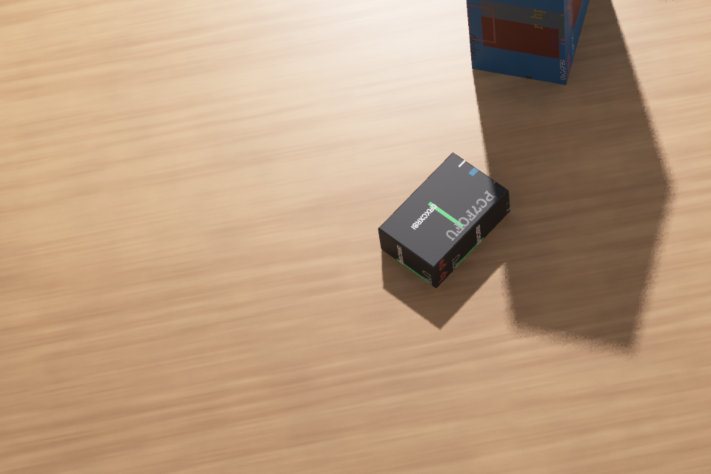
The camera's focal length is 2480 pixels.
[request] What's the z-distance of the box at (444, 220) from the camera? A rough figure will do.
[reply] 5ft
[request] What's the z-distance of pixel (575, 233) from the camera? A rough figure will do.
[reply] 5ft
[request] What's the z-distance of pixel (90, 4) from the camera? A rough figure will do.
[reply] 6ft
